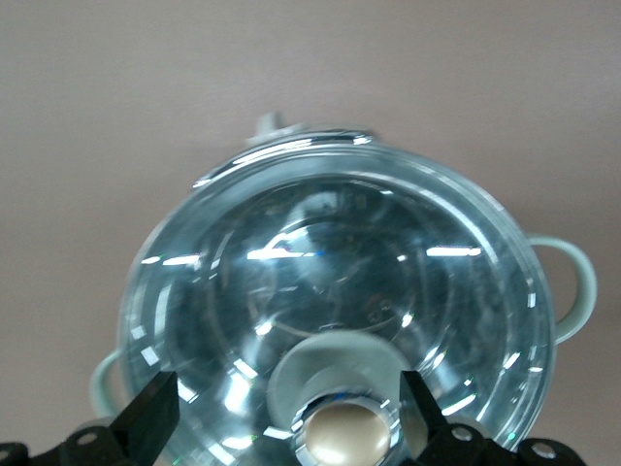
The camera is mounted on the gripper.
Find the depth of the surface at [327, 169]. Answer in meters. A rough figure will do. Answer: Looks like 0.21 m.
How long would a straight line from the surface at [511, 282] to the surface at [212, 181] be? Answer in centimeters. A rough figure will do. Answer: Looks like 18 cm.
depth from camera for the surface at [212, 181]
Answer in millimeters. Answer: Estimated at 205 mm.
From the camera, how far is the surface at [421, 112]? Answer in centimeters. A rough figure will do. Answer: 30 cm or so.
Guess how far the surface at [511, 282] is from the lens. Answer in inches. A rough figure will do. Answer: Roughly 8 in.
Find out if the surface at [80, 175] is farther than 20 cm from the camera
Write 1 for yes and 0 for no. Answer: 1
